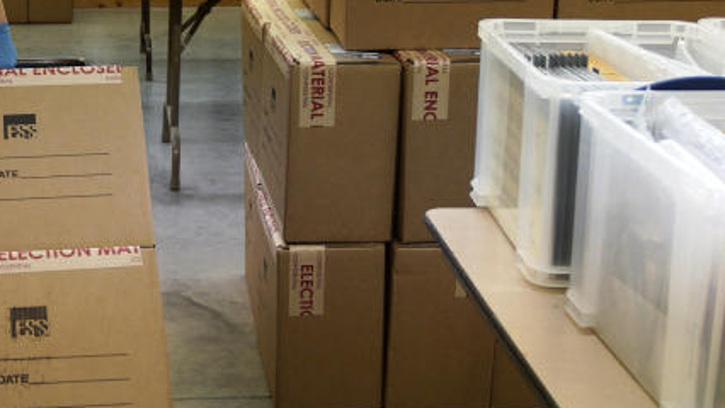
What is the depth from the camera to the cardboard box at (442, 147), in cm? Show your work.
Opposite edges: (431, 51), (429, 241)
Actual size parallel to the image plane ≈ 37.5 cm
Size in pixels = √((431 − 429)² + (241 − 51)²) = 190 px
Focal length ≈ 1390 px
Depth = focal length × actual size / size in pixels = 1390 × 37.5 / 190 = 274.3 cm
